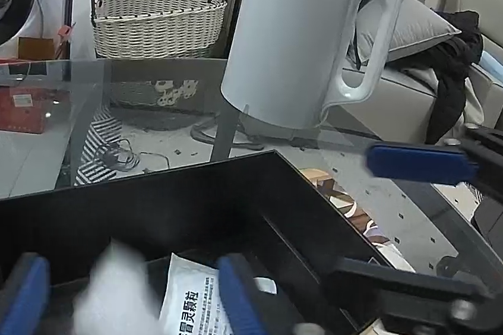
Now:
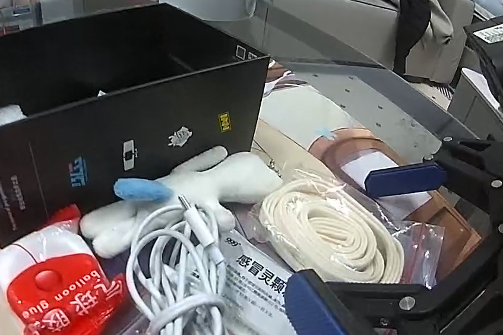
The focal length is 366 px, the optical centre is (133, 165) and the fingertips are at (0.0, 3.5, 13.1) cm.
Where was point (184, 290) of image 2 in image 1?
out of view
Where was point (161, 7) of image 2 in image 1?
[266, 159]
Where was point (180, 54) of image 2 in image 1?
[275, 218]
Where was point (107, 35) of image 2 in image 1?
[195, 189]
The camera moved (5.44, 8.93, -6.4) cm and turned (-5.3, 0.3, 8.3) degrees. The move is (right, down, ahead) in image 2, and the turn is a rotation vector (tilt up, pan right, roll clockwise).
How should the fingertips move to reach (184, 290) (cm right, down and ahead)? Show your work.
Same point in image 1: out of view, so can't triangulate
Estimated depth ≈ 13.0 cm
Right of the camera ≈ 1.9 cm
Down from the camera ≈ 4.6 cm
From the fingertips = (right, down, depth) − fingertips = (1.9, 4.6, 13.0) − (0.0, 3.5, 13.1) = (1.9, 1.1, -0.1) cm
If I closed now, would that point be between the fingertips? maybe
